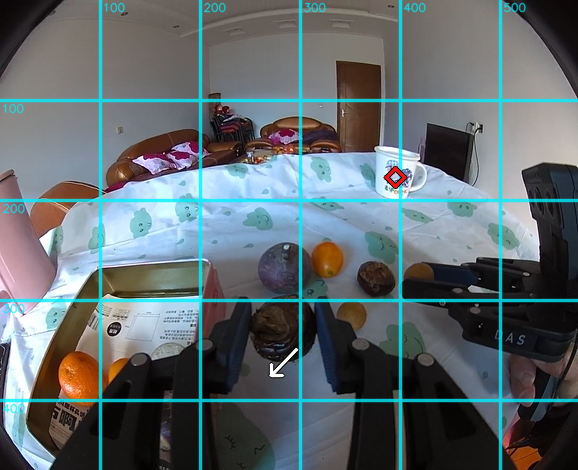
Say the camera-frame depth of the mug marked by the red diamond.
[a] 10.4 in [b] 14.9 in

b

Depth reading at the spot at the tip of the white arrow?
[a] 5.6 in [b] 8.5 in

a

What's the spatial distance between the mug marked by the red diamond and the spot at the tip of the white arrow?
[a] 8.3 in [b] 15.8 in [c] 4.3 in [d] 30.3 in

b

